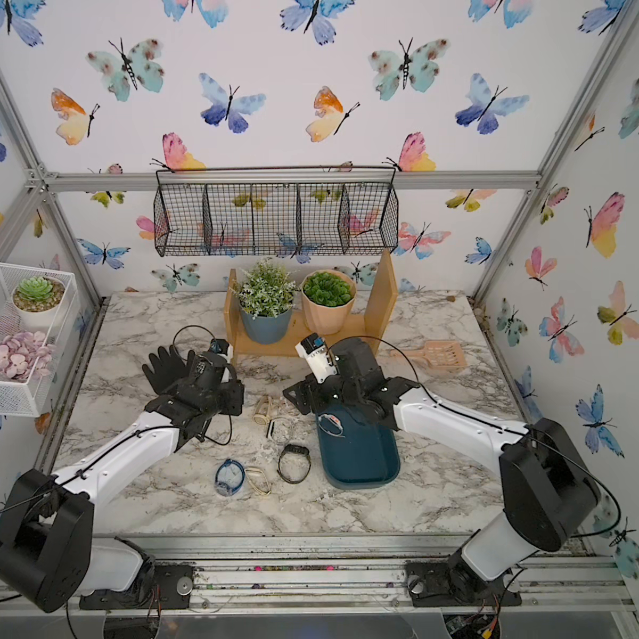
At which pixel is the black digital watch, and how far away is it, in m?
(296, 448), 0.874 m
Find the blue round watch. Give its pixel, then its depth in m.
(230, 474), 0.890 m
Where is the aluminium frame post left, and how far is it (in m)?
(43, 190), 0.947 m
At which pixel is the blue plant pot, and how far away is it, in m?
(268, 330), 1.044 m
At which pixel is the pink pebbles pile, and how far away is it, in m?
(22, 354), 0.634 m
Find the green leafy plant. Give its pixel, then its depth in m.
(264, 292), 0.906 m
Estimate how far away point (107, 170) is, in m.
0.95
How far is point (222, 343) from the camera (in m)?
0.78
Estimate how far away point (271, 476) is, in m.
0.89
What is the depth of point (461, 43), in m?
0.77
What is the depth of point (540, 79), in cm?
81.3
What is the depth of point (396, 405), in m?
0.62
